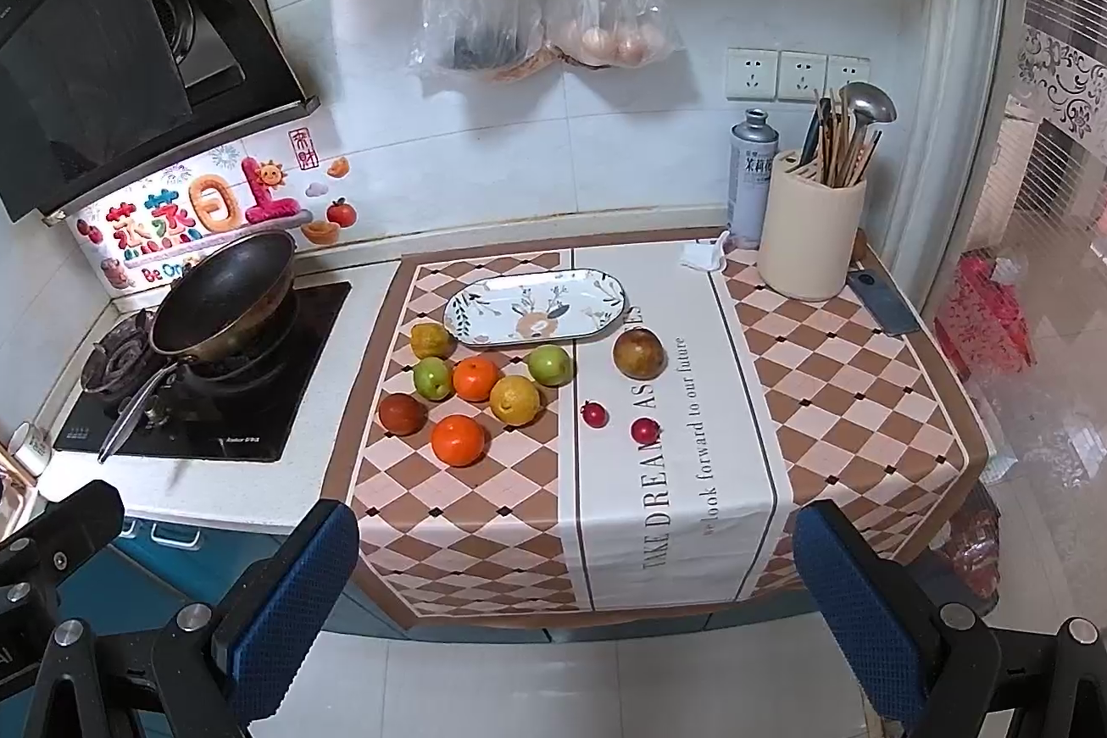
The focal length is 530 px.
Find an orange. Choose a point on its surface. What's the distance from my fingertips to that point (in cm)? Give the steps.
Where the fingertips would meet: at (580, 498), depth ~ 12.9 cm
Orange: at (458, 440), depth ~ 62.1 cm
Forward = object depth - fingertip depth = 62.1 - 12.9 = 49.2 cm
Right of the fingertips ~ -14.3 cm
Down from the fingertips ~ 6.8 cm
Straight-line distance = sqrt(forward**2 + right**2 + down**2) = sqrt(49.2**2 + (-14.3)**2 + 6.8**2) = 51.7 cm
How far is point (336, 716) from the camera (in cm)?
101.7
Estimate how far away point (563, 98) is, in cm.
78.5
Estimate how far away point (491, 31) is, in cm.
60.7
